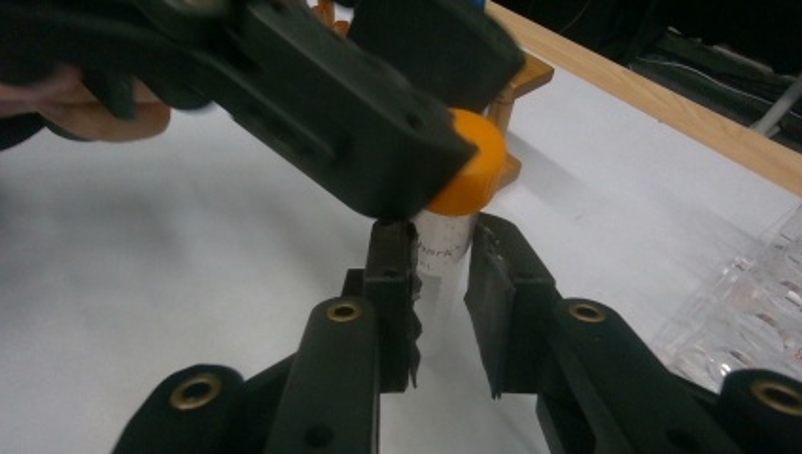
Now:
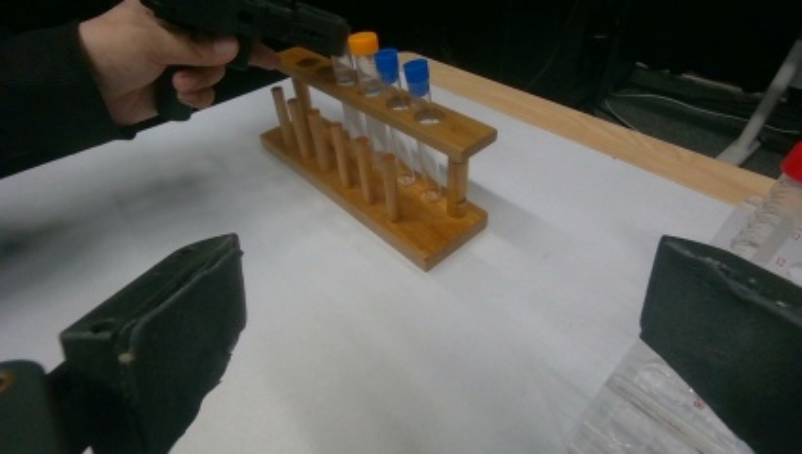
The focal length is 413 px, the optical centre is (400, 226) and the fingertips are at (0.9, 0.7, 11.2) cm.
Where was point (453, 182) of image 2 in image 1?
[494, 123]
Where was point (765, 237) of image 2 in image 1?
out of view
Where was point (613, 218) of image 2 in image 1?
[655, 187]
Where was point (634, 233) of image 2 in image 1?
[677, 206]
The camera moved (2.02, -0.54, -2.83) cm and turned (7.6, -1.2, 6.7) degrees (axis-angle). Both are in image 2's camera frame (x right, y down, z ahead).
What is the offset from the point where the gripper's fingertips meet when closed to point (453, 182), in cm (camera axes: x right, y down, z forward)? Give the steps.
In image 1: (494, 123)
Lens distortion: small
With the camera's turn undone = (494, 123) rotated by (-7.6, 1.2, -6.7) degrees = (491, 169)
Shift in x = 491 − 453 = 38 px
Pixels from centre = 491 − 400 = 91 px
Depth = (focal length × move right − pixels from centre × move ahead) / shift = (413 × 2.02 − 91 × (-2.83)) / 38 = (834.26 − (-257.53)) / 38 = 1091.79 / 38 = 28.7 cm
Right of the camera = (x − centre x) × depth / focal length = (453 − 400) × 28.7 / 413 = 3.7 cm
Down from the camera = (y − centre y) × depth / focal length = (182 − 226) × 28.7 / 413 = -3.1 cm
From the fingertips = (right, down, depth) − fingertips = (3.7, -3.1, 28.7) − (0.9, 0.7, 11.2) = (2.8, -3.8, 17.5) cm
Is that point where the fingertips would close? no
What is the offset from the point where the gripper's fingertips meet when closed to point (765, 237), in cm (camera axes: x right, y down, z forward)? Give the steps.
In image 1: out of view, so can't triangulate
Depth by eye ≈ 18.7 cm
Right of the camera ≈ 16.7 cm
Down from the camera ≈ 0.5 cm
From the fingertips = (right, down, depth) − fingertips = (16.7, 0.5, 18.7) − (0.9, 0.7, 11.2) = (15.8, -0.2, 7.5) cm
Is that point where the fingertips would close? no
